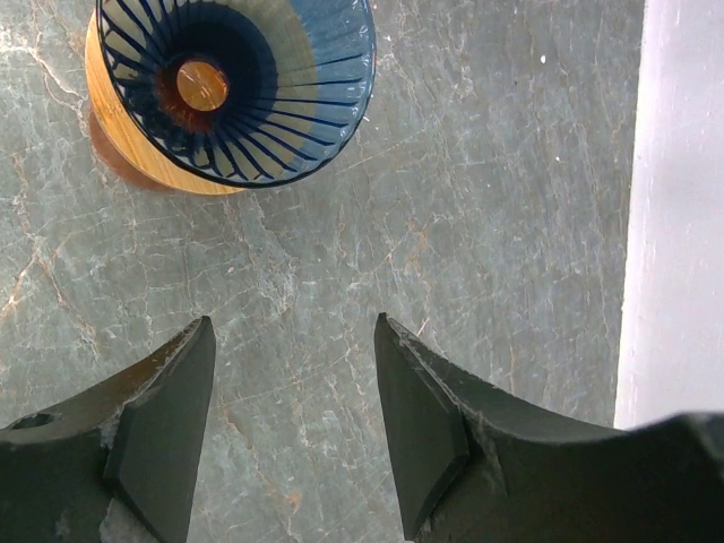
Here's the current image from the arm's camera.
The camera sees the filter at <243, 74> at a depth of 22 centimeters.
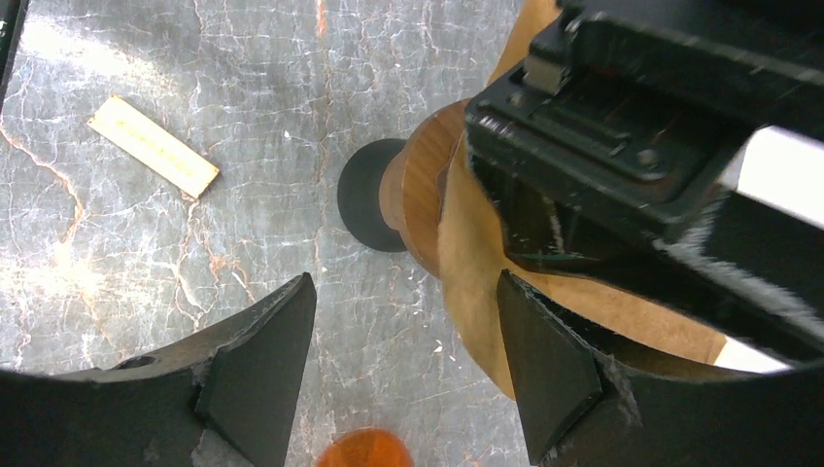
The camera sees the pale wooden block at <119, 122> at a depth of 26 centimeters.
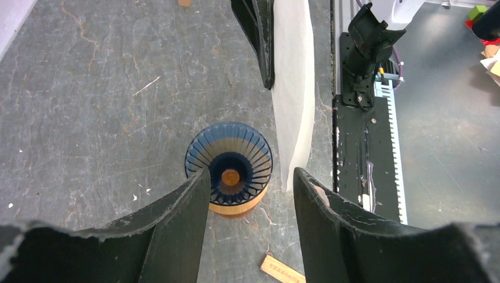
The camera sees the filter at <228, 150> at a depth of 33 centimeters.
